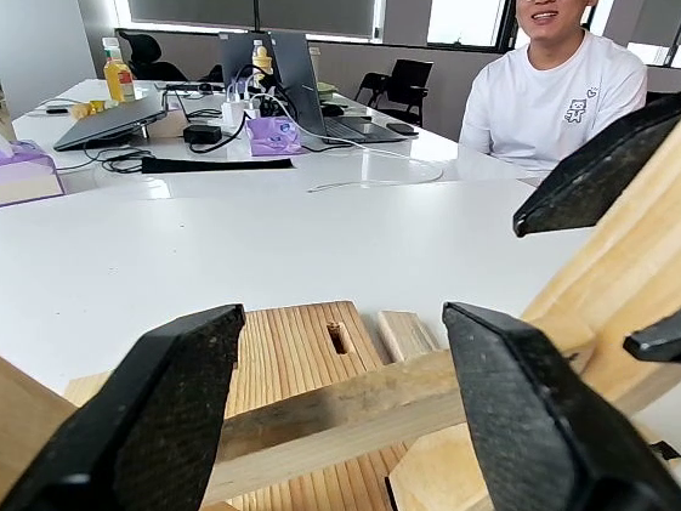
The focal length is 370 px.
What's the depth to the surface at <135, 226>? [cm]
50.2
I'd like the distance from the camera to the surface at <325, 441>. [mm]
102
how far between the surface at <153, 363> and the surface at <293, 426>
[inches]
2.0
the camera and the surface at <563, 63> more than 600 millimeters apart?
Yes.
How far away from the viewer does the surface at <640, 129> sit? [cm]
10.5
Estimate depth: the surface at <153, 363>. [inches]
2.4
